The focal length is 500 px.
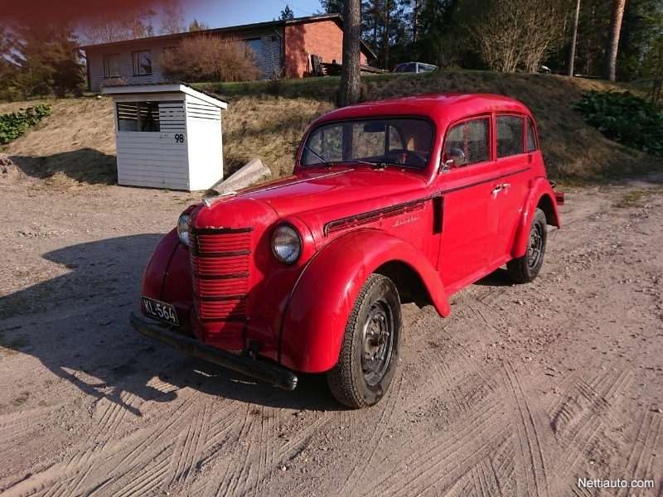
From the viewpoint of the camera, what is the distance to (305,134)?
15.6 feet

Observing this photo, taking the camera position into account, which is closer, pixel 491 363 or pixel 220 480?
pixel 220 480

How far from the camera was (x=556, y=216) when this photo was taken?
235 inches

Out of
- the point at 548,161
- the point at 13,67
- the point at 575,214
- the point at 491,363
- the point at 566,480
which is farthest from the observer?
the point at 548,161

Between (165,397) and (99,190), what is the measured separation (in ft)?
36.5

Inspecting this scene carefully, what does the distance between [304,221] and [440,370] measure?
5.21 feet

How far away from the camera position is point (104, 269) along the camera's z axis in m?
6.05

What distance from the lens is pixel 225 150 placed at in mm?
15547

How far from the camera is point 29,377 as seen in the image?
3555 mm

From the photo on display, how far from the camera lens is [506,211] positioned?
4816mm

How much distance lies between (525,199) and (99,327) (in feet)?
14.1

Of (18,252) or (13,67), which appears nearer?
(13,67)

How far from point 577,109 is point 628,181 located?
187 inches

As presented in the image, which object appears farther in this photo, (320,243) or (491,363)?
(491,363)

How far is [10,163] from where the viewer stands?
14781mm

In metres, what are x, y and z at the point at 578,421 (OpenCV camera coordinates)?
(1.47, 1.03, 2.98)

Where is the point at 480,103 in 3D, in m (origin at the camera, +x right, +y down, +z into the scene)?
(1.34, -1.31, 4.51)

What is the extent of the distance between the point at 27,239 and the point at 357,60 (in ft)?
35.3

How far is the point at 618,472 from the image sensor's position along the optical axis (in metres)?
2.54

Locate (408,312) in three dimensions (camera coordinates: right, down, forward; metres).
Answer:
(0.73, 0.61, 4.75)

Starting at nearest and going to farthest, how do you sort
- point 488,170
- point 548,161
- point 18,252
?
point 488,170
point 18,252
point 548,161

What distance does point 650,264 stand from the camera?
5.96m

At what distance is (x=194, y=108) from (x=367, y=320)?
11.4m
